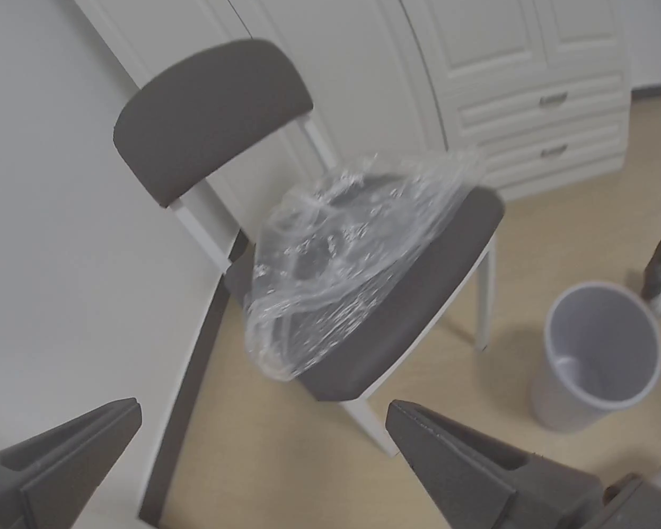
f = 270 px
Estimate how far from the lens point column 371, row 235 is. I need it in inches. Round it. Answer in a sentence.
Along the camera's viewing axis, point column 371, row 235 is 13 in out.
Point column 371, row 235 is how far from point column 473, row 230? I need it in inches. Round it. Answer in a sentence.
The distance of point column 473, row 230 from point column 371, row 235 is about 6 in.
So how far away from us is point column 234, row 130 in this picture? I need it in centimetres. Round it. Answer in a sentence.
Point column 234, row 130 appears at a camera distance of 45 cm.
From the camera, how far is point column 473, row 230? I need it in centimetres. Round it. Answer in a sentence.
Along the camera's viewing axis, point column 473, row 230 is 36 cm out.
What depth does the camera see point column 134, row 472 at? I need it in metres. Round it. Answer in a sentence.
In camera coordinates, point column 134, row 472 has a depth of 0.52 m.
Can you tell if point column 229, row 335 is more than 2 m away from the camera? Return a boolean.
False
